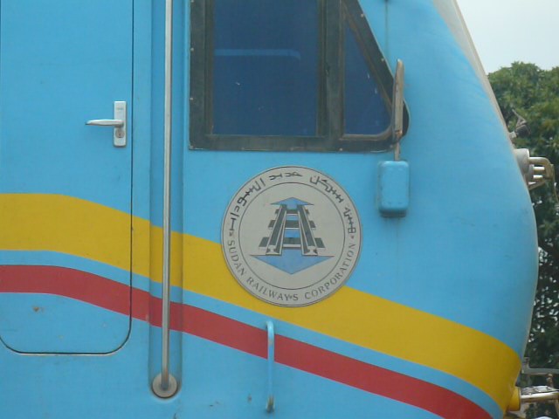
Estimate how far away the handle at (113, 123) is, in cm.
1320.0
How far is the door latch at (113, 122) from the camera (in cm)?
1320.0
